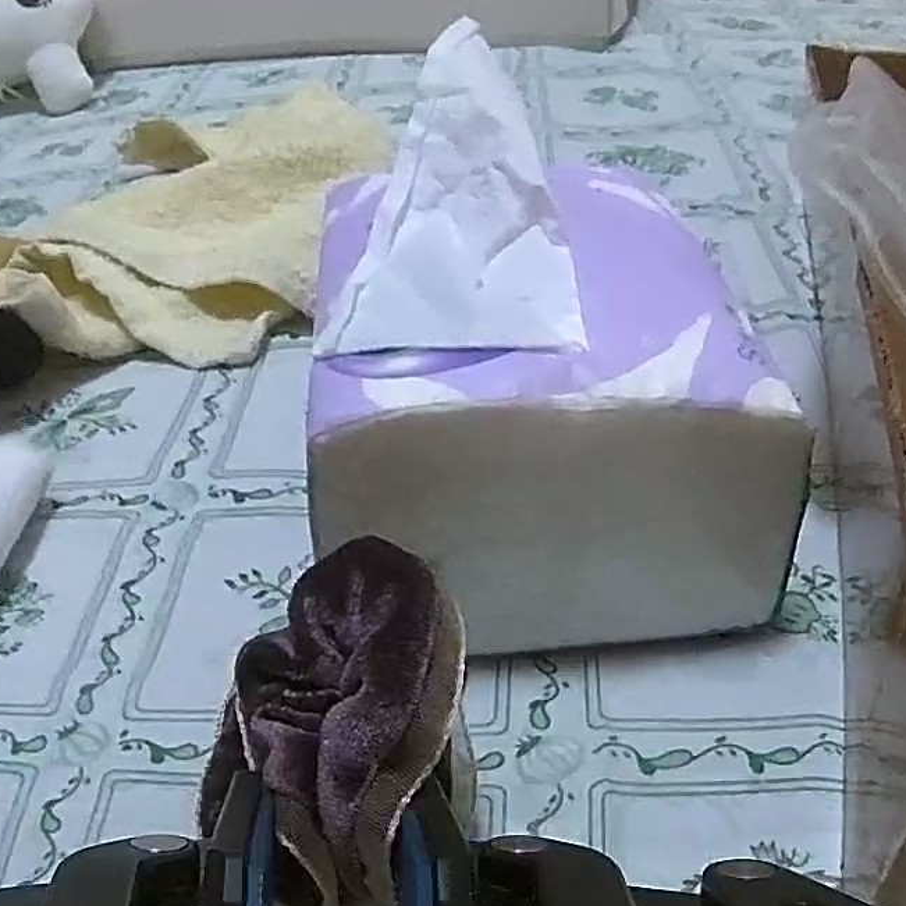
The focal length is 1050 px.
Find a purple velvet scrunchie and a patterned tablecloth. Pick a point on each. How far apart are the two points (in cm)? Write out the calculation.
Purple velvet scrunchie: pixel (344, 688), depth ≈ 12.9 cm
Patterned tablecloth: pixel (142, 562), depth ≈ 26.8 cm
Difference across the image ≈ 5.2 cm
Depth difference = 26.8 − 12.9 = 13.9 cm
Straight-line distance = √(difference across the image² + depth difference²) = √(5.2² + 13.9²) = 14.8 cm
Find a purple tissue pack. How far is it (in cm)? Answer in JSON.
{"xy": [546, 395], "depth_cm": 18.5}
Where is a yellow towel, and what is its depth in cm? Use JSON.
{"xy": [184, 242], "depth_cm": 37.4}
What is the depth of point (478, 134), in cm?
23.0
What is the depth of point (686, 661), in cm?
21.6
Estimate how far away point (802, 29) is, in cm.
56.3
